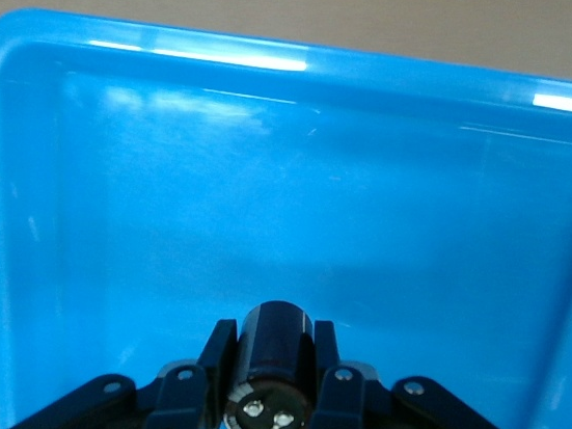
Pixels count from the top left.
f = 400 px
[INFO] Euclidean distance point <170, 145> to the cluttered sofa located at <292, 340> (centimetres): not in frame
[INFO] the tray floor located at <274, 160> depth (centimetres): 20.6
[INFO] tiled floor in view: false
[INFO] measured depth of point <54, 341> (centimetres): 24.6
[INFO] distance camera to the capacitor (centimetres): 12.1
